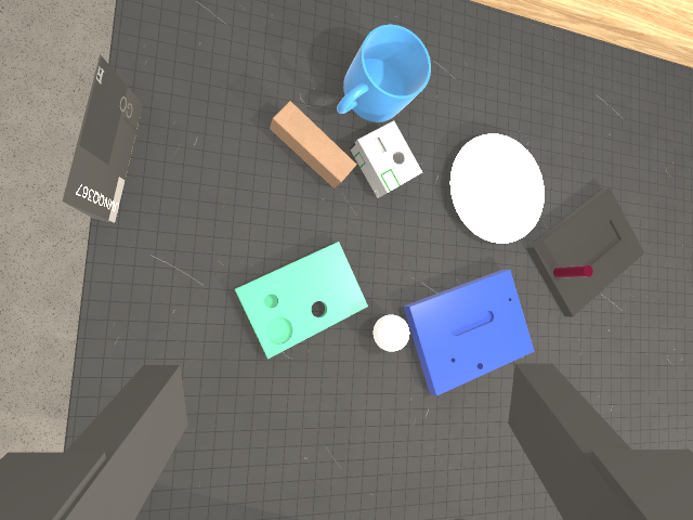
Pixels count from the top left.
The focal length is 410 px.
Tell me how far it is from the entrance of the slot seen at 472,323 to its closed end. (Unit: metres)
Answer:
0.005
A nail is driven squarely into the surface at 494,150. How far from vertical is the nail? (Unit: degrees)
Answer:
21
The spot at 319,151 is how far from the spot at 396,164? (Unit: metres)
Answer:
0.094
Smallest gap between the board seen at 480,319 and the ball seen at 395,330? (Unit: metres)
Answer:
0.012
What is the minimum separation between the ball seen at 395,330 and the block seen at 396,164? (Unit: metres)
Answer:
0.143
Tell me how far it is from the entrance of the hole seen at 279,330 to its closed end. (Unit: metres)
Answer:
0.005
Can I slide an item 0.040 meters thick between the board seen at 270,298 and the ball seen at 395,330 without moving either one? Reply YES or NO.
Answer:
NO
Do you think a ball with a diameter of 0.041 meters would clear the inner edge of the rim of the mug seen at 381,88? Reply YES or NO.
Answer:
YES
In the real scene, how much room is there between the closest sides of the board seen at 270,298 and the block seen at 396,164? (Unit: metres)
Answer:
0.078
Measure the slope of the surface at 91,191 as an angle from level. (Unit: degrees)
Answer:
77
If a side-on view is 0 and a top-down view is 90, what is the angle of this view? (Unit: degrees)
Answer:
73
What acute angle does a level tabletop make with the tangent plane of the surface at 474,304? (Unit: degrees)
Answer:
0
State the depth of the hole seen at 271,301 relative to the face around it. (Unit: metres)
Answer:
0.008
